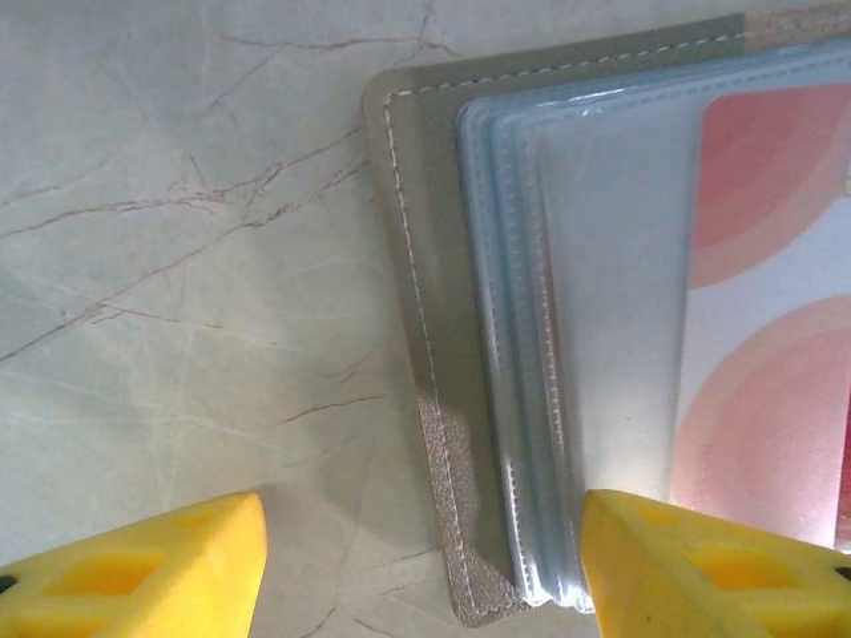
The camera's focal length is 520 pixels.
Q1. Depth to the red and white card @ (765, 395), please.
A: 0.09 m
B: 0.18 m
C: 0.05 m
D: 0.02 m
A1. A

